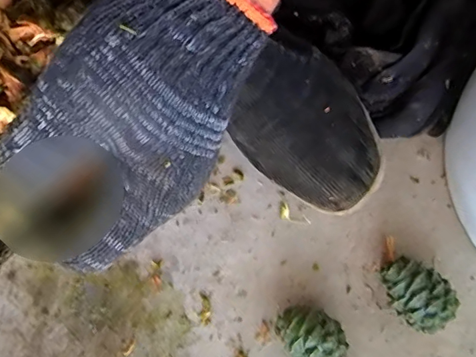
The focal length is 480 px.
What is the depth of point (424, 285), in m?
0.324
